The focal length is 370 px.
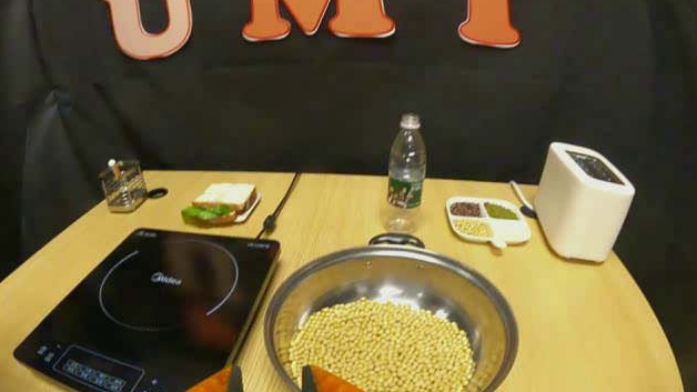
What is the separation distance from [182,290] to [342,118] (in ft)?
1.934

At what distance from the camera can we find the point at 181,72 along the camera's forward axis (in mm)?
752

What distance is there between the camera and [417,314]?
410 millimetres

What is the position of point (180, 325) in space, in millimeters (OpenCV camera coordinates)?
(-177, 161, 330)

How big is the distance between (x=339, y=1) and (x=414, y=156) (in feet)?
1.455

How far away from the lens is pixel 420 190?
1.935 ft

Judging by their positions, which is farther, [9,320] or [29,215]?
[29,215]

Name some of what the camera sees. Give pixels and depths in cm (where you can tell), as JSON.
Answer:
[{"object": "dark handle", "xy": [395, 239]}, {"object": "water bottle", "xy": [406, 161]}, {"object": "glass jar", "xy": [123, 187]}, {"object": "plate", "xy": [249, 210], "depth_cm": 66.6}, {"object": "wooden table", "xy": [587, 363]}, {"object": "white toaster", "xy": [583, 201]}]

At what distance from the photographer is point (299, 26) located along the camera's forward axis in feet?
2.363

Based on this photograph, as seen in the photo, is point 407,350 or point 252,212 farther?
point 252,212

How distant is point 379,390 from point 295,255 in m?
0.299

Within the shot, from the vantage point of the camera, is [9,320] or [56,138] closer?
[9,320]

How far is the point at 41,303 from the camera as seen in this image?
0.367m

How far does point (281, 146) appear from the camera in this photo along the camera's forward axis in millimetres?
869

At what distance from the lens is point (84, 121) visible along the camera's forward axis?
751 millimetres

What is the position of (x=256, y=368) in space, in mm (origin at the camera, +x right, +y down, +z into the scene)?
(-91, 212, 334)

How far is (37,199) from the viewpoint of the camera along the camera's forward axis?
0.773m

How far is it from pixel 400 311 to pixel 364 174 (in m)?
0.529
